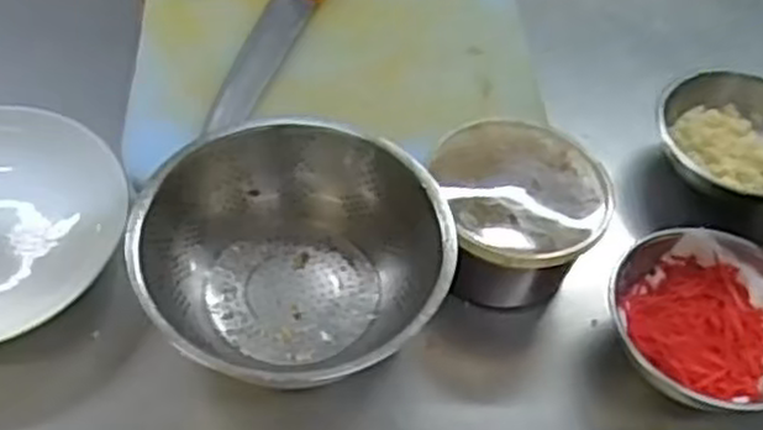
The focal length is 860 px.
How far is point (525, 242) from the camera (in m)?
0.654
